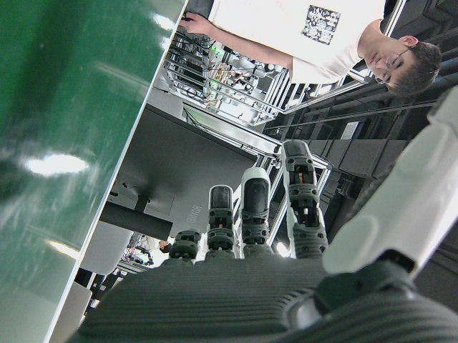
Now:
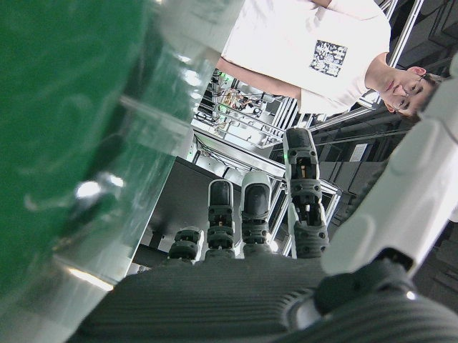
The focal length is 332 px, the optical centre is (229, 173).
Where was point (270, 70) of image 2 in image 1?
[261, 37]
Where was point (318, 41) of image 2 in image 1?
[311, 6]
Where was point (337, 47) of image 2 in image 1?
[330, 13]
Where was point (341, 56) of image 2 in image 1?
[334, 23]
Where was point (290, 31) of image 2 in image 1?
out of view
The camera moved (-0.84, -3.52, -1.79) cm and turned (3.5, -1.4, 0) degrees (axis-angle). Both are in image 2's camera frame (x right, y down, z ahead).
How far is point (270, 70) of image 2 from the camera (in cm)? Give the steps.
Same point in image 1: (261, 37)
Lens distortion: small
With the camera's turn undone = (261, 37) rotated by (-3.5, 1.4, 0) degrees = (268, 60)
Shift in y = 60 - 70 = -10 px
Pixels from centre = 60 - 173 = -113 px
Depth = (focal length × move down - pixels from centre × move ahead) / shift = (332 × (-3.52) - (-113) × (-1.79)) / (-10) = (-1168.64 - 202.27) / (-10) = -1370.91 / (-10) = 137.1 cm
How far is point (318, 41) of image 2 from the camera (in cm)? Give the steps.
Same point in image 1: (311, 6)
Lens distortion: small
With the camera's turn undone = (311, 6) rotated by (-3.5, 1.4, 0) degrees = (317, 30)
Shift in y = 30 - 41 = -11 px
Pixels from centre = 30 - 173 = -143 px
Depth = (focal length × move down - pixels from centre × move ahead) / shift = (332 × (-3.52) - (-143) × (-1.79)) / (-11) = (-1168.64 - 255.97) / (-11) = -1424.61 / (-11) = 129.5 cm
